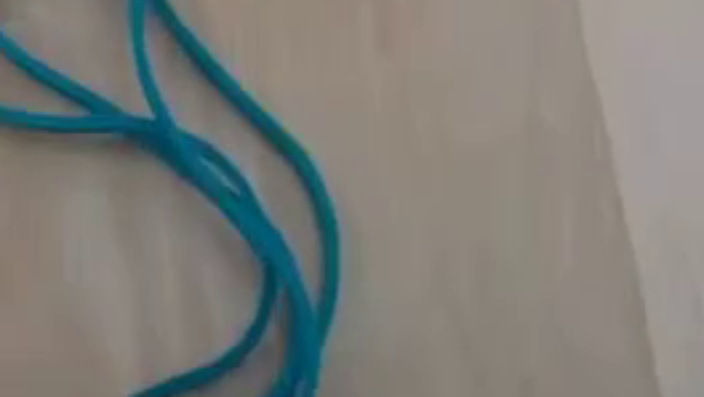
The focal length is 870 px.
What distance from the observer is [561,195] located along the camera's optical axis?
0.12m

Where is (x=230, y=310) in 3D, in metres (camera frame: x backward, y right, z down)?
(-0.106, -0.015, 0.014)

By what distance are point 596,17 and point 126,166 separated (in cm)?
6.4

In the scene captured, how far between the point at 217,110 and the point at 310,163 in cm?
1.4

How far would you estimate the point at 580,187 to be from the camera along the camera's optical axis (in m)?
0.12

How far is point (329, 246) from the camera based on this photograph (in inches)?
4.35

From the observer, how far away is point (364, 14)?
4.75 inches

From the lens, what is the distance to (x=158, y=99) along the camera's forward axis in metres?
0.11

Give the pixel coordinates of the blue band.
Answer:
(156,131)

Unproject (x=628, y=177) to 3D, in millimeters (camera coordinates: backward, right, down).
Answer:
(-120, 34, -2)

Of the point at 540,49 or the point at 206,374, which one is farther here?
the point at 540,49

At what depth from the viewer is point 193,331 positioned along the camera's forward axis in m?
0.10

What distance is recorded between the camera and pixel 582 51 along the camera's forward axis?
12.4 cm

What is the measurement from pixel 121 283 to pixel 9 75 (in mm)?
32

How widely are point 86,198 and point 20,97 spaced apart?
0.66 inches

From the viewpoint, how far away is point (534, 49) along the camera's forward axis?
4.84 inches
